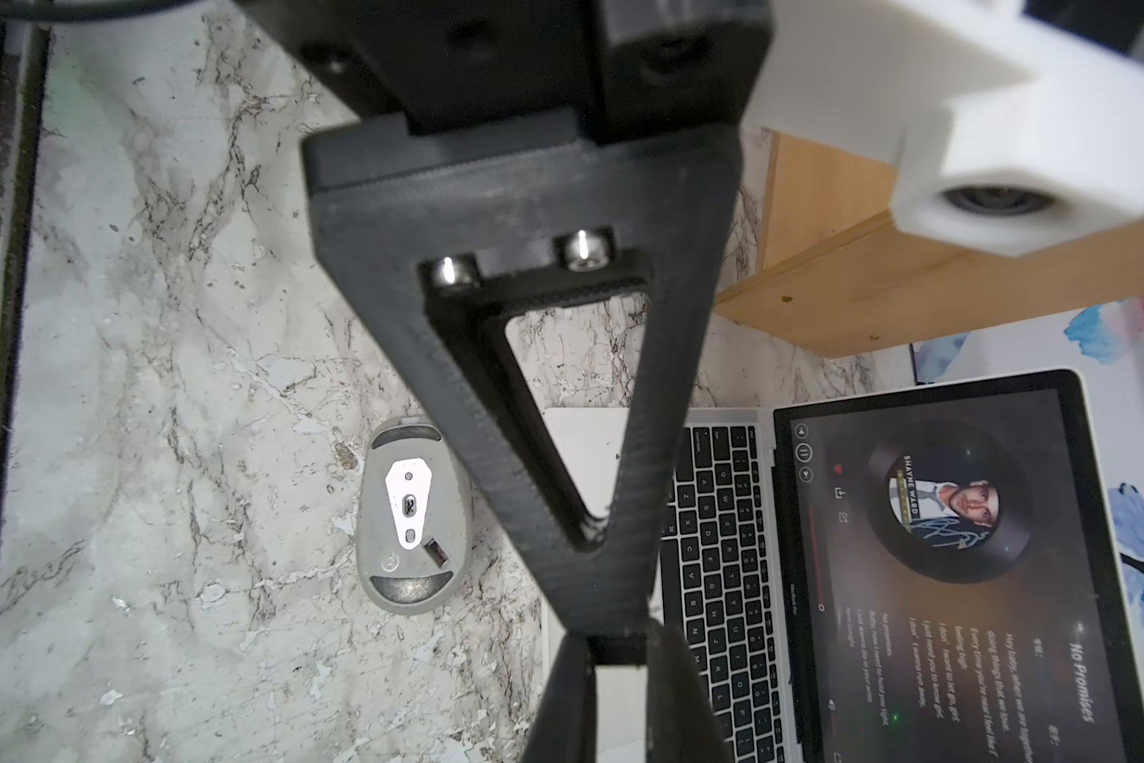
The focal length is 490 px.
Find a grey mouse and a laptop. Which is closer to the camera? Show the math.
Grey mouse: pixel (413, 509), depth ≈ 28.7 cm
Laptop: pixel (891, 582), depth ≈ 35.1 cm
Depths: 28.7 < 35.1
Closer to the camera: grey mouse
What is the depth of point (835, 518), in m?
0.385
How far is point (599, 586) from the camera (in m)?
0.090
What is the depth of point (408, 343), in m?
0.076
